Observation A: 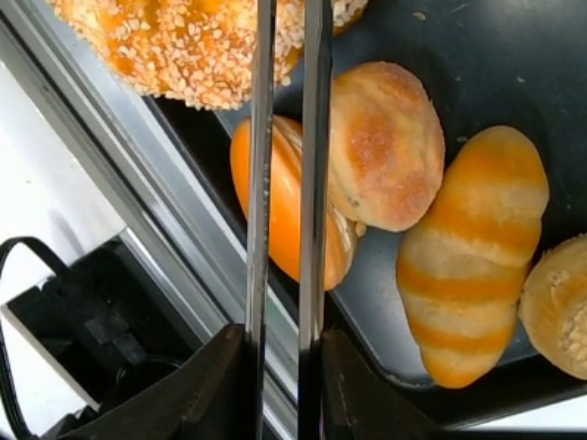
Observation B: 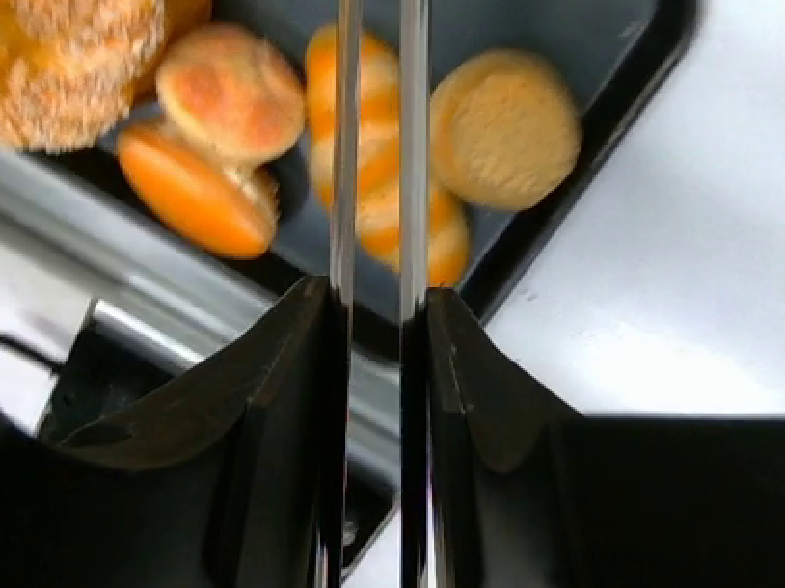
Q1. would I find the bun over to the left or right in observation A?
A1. right

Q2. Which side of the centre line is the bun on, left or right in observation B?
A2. left

